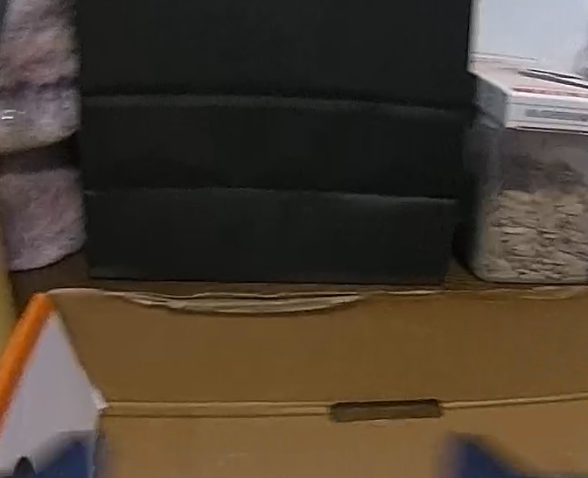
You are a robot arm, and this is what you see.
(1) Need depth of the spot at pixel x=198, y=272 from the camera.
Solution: 45.3 cm
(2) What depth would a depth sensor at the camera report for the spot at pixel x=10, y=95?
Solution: 42.5 cm
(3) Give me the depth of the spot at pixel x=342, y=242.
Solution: 43.8 cm
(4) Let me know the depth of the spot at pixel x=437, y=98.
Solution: 39.5 cm
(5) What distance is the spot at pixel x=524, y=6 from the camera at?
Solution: 52.0 cm
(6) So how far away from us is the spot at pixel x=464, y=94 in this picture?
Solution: 39.1 cm
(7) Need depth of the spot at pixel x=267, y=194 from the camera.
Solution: 43.2 cm
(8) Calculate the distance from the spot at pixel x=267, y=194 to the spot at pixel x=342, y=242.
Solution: 6.0 cm
